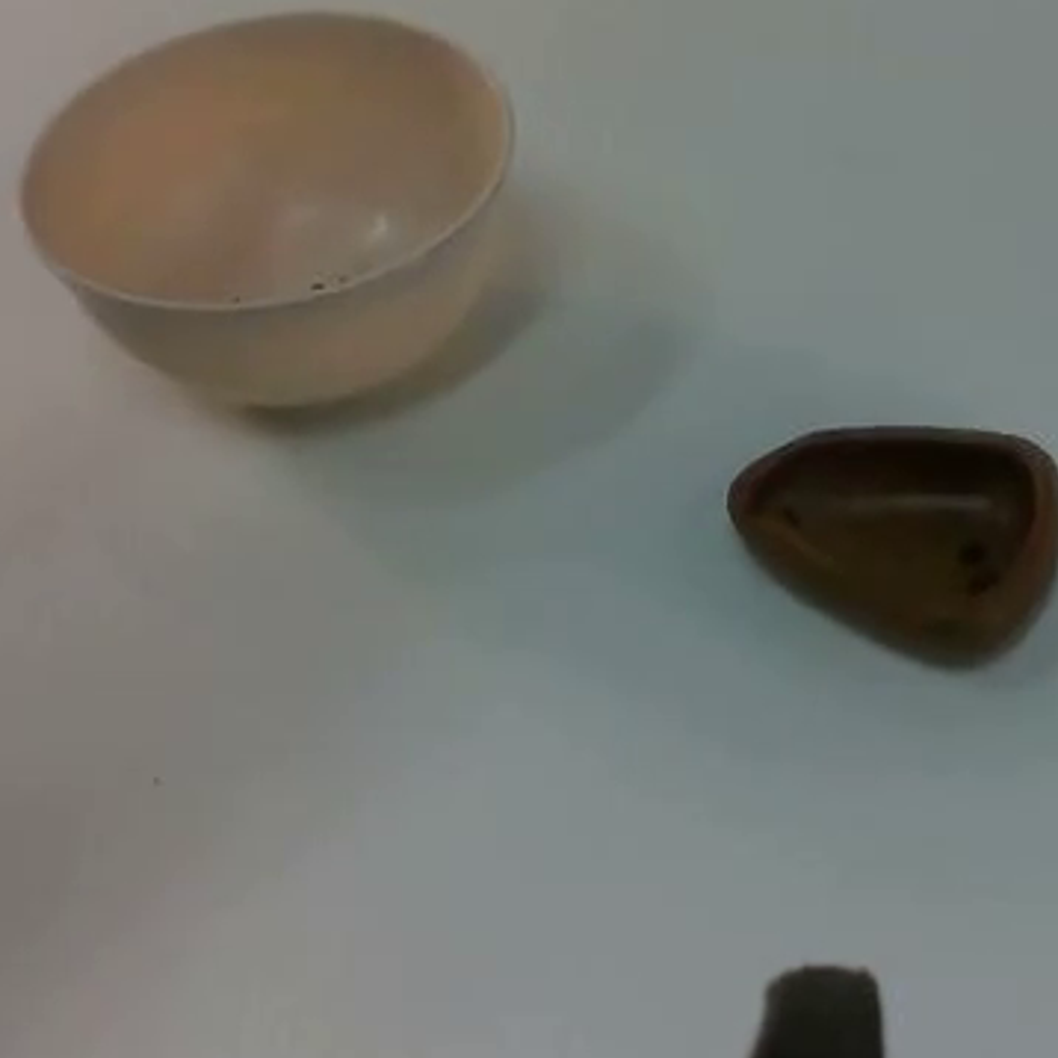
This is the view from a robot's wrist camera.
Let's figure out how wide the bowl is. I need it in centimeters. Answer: Probably around 13.4 cm.
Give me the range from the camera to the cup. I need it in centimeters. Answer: I'd say 50.6 cm.
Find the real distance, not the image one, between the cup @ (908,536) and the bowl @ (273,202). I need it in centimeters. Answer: About 25.1 cm.
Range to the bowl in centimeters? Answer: It's about 59.8 cm away.
